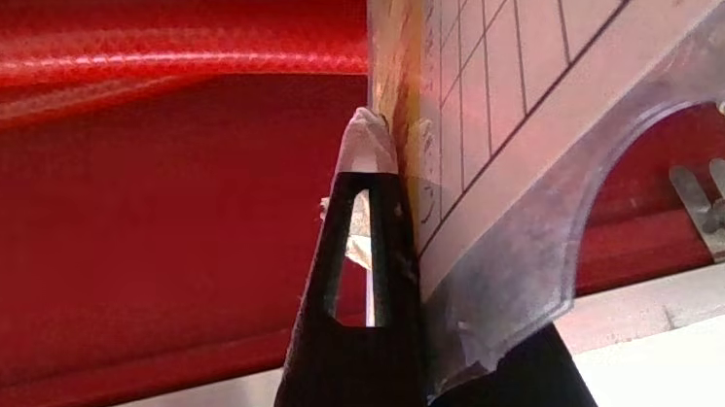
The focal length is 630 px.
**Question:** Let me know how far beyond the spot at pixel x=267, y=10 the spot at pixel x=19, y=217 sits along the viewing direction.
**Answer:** 0.038 metres

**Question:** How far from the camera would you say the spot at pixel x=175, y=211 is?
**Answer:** 0.229 metres

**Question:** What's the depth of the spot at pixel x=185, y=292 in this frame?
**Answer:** 0.223 metres

